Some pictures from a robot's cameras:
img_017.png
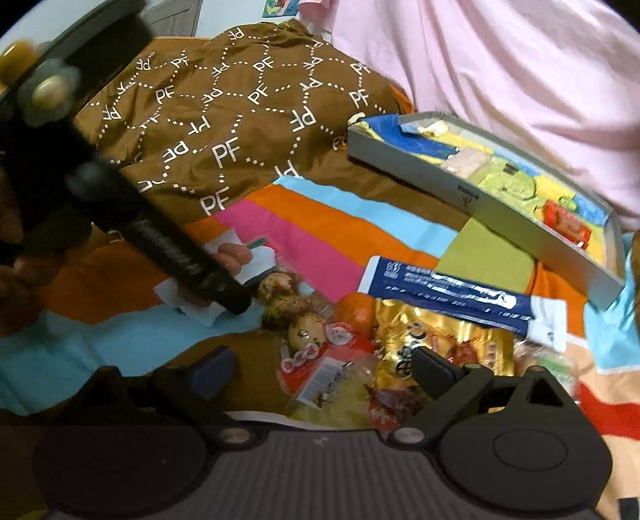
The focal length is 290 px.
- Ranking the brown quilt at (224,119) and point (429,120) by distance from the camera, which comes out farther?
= point (429,120)
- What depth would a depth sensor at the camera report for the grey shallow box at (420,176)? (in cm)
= 28.2
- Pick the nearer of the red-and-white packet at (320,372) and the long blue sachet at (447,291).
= red-and-white packet
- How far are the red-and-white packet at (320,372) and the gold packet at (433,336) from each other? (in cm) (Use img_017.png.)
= 7.1
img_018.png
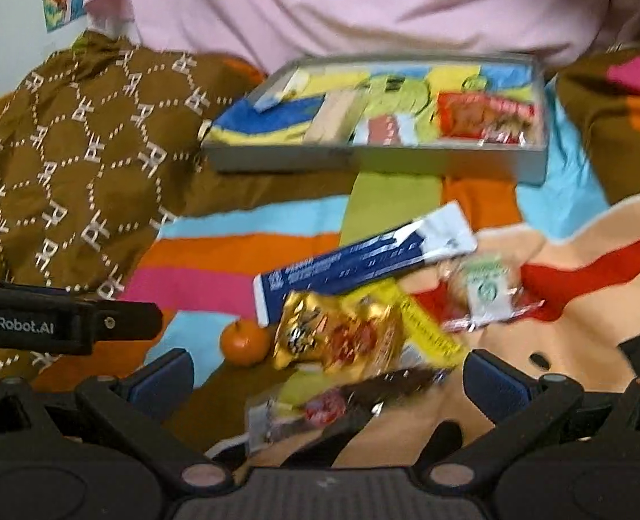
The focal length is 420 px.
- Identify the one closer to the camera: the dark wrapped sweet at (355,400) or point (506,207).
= dark wrapped sweet at (355,400)
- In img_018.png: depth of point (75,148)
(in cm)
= 44.3
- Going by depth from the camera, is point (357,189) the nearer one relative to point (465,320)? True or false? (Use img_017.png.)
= false
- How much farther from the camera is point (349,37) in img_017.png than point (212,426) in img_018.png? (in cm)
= 20.4
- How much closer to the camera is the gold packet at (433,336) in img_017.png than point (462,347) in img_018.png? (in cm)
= 7.6
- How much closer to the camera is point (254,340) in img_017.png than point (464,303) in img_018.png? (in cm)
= 7.3
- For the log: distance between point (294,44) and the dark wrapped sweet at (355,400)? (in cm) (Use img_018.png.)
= 51.8
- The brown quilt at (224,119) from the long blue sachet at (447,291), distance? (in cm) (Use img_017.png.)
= 32.6
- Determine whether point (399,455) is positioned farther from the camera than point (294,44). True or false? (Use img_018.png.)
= false
